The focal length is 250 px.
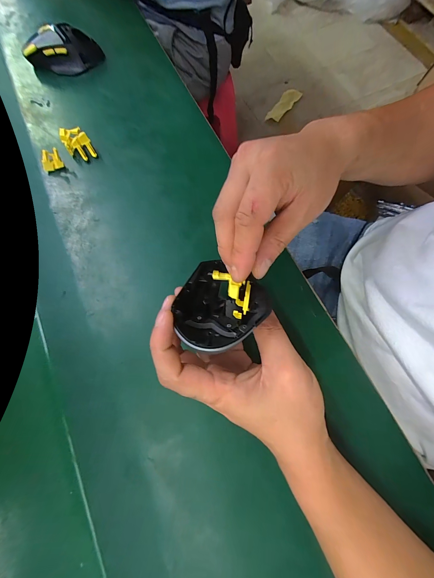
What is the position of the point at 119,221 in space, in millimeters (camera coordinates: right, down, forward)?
(-126, -87, 324)

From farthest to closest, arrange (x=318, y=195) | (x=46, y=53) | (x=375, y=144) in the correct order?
(x=46, y=53) → (x=375, y=144) → (x=318, y=195)

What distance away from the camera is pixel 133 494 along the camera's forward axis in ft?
0.773

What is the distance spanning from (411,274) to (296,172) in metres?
0.182

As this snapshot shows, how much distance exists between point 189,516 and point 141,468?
6.1 centimetres

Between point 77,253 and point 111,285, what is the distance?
0.062 m

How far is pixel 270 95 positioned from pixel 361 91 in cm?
48.3

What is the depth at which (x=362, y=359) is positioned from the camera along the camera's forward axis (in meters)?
0.312

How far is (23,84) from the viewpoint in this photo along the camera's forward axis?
0.388 metres

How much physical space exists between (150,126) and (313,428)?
426mm

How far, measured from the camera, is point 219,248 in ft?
0.691

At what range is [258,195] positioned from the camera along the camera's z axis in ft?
0.585

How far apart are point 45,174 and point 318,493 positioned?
1.526 feet

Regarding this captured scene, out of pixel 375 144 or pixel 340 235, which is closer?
pixel 375 144

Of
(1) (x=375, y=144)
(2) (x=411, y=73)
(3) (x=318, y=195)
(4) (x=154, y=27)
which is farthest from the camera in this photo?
(2) (x=411, y=73)

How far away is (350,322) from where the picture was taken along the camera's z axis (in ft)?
1.069

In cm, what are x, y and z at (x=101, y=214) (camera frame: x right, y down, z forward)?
(-15.0, -9.8, 32.7)

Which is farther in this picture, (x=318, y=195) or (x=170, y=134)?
(x=170, y=134)

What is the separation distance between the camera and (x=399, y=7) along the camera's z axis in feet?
4.403

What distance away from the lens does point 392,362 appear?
27.8cm

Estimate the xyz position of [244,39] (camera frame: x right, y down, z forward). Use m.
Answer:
(0.076, -0.682, 0.684)

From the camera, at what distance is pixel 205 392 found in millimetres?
181

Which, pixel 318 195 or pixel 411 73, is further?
pixel 411 73
